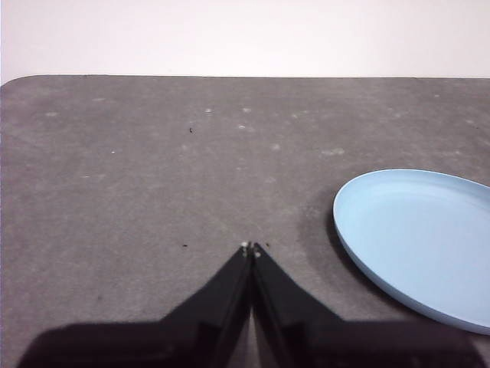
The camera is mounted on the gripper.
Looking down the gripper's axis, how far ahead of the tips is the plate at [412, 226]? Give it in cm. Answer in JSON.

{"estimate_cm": 18}

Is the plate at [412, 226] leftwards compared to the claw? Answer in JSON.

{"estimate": false}

